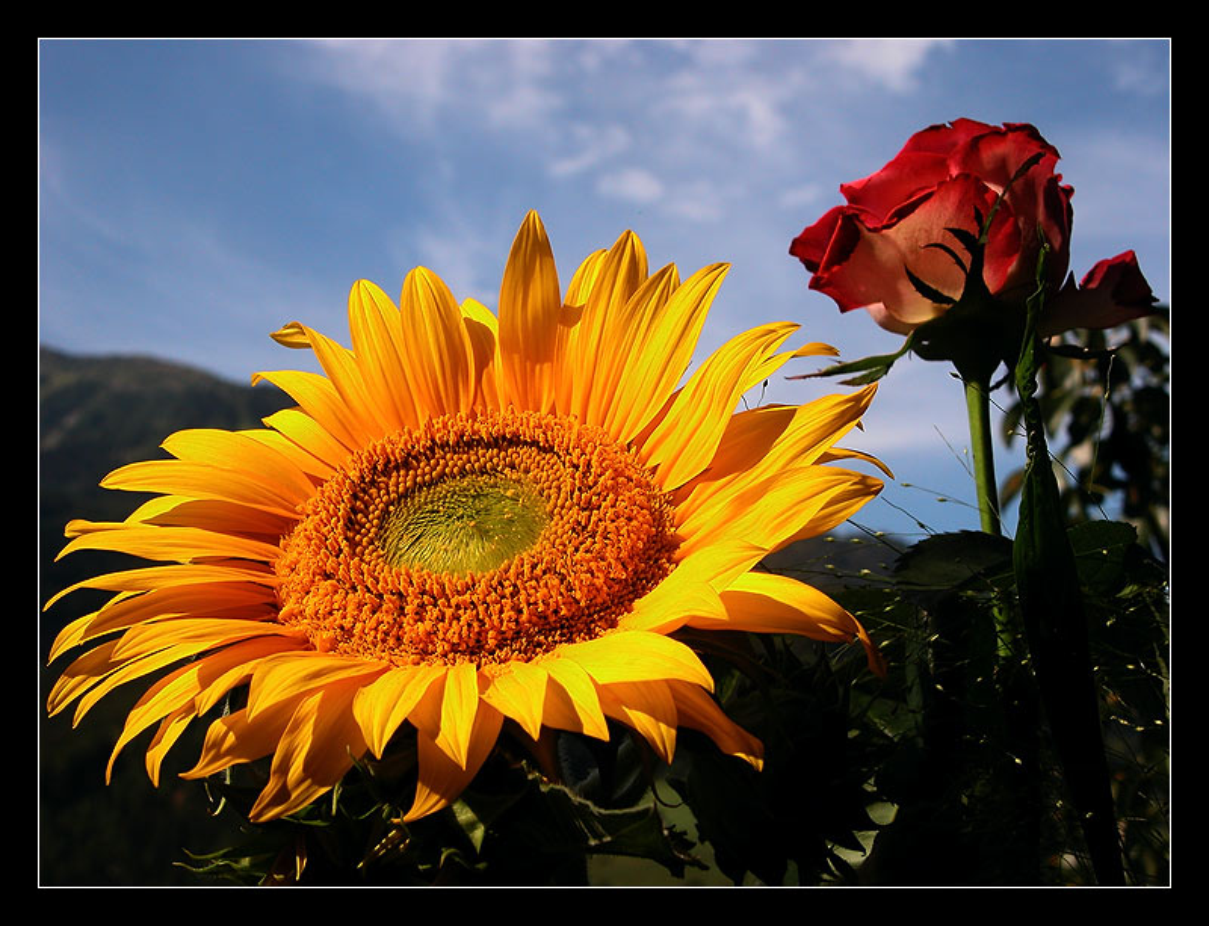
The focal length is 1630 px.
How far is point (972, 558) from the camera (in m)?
0.436
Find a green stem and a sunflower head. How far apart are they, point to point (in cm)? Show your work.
Green stem: at (992, 524), depth ≈ 45.9 cm
Sunflower head: at (472, 533), depth ≈ 48.2 cm
Offset across the image ≈ 14.8 cm
Depth offset = 48.2 − 45.9 = 2.3 cm
Total distance = √(offset across the image² + depth offset²) = √(14.8² + 2.3²) = 15.0 cm
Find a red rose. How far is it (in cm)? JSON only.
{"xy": [961, 201], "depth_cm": 43.8}
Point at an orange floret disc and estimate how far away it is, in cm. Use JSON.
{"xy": [476, 541], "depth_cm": 47.6}
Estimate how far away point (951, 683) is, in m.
0.440
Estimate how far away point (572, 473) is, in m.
0.491
